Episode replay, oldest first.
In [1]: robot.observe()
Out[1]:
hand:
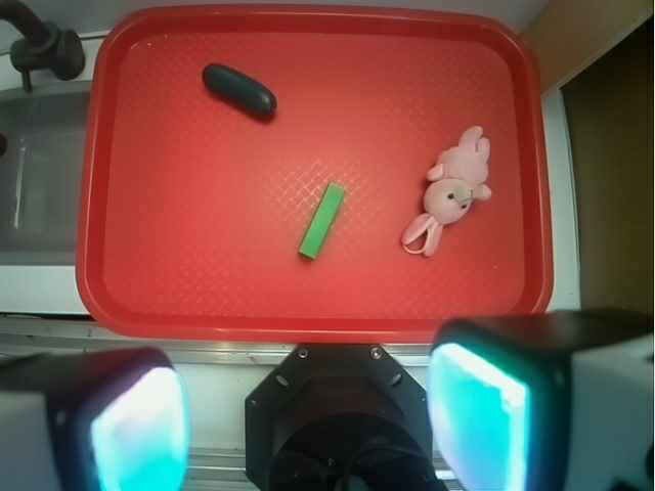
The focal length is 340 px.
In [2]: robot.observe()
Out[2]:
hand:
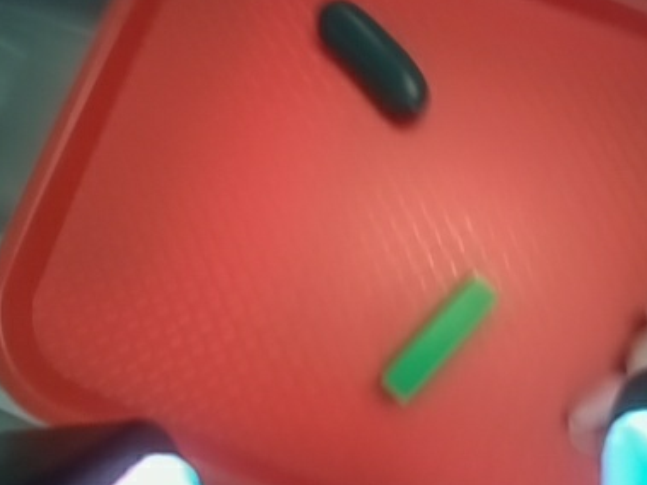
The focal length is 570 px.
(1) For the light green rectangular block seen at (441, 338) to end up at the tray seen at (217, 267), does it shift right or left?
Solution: Left.
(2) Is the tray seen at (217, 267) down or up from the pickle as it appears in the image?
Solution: Down.
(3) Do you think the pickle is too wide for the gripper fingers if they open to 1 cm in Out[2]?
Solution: Yes.
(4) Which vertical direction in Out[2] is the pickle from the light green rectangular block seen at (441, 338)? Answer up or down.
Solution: Up.
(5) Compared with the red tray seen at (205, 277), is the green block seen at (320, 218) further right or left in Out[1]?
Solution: Right.
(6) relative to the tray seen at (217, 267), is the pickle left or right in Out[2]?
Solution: Right.
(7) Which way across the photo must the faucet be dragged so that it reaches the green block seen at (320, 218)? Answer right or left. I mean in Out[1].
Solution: Right.
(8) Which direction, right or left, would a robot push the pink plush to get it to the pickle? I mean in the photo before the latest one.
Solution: Left.
